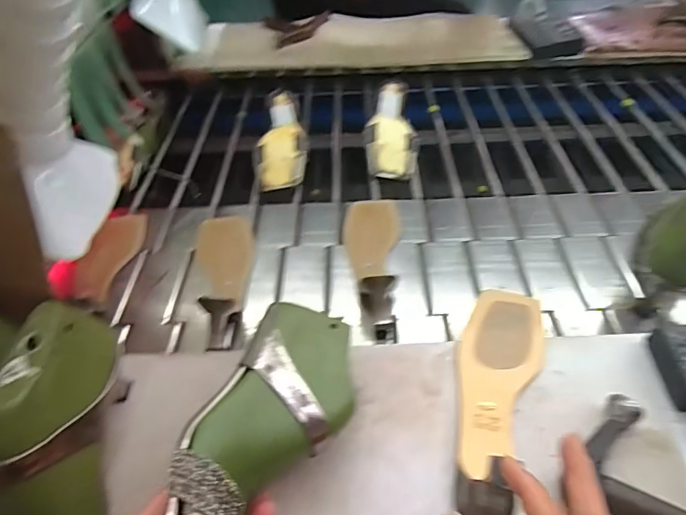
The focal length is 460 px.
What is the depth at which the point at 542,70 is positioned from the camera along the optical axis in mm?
1018

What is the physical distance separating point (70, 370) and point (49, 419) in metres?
0.04

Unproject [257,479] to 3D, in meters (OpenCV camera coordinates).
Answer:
(-0.061, 0.159, 0.330)

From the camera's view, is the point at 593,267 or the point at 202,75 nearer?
the point at 593,267

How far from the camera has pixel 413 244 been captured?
2.118ft

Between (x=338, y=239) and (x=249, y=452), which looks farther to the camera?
(x=338, y=239)

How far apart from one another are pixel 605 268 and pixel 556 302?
0.11 meters

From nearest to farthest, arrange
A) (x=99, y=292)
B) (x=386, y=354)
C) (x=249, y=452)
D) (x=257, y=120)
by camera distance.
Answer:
(x=249, y=452)
(x=386, y=354)
(x=99, y=292)
(x=257, y=120)

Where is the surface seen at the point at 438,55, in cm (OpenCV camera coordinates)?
(21.0, -44.1, 100.2)

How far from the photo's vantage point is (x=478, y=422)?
1.324 feet

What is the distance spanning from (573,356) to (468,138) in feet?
1.64

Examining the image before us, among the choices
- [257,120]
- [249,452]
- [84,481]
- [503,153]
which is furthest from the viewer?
[257,120]

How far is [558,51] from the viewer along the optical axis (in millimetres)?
944

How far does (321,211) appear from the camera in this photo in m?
0.70

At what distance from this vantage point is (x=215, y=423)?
31.3 cm

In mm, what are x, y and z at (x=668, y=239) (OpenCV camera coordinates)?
(342, -19, 480)

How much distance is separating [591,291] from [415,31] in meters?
0.74

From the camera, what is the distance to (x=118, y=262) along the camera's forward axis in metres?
0.63

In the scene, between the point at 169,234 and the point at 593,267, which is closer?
the point at 593,267

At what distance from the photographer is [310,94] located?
0.94 metres

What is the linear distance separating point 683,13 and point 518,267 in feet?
2.99

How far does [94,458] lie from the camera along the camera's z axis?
35.4 cm

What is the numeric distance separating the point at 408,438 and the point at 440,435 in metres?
0.03
